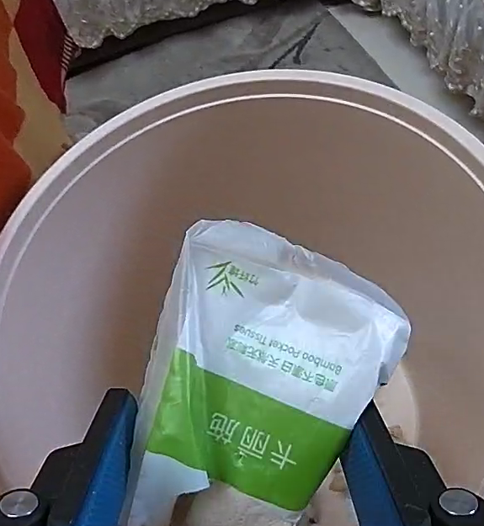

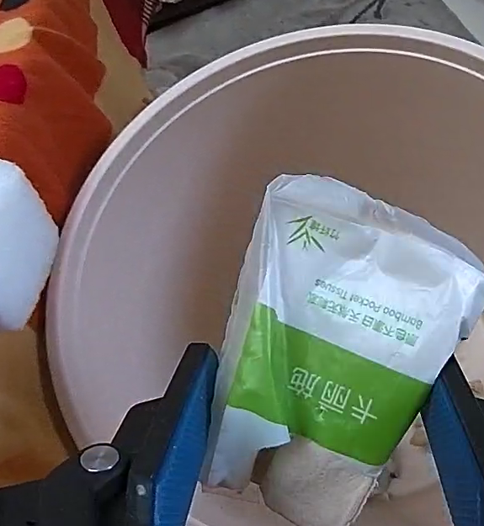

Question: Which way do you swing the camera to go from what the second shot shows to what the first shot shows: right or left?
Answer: right

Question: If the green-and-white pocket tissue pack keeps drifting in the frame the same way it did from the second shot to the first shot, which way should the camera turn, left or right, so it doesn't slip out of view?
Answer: left

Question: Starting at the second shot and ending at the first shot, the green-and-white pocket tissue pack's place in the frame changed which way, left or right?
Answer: left

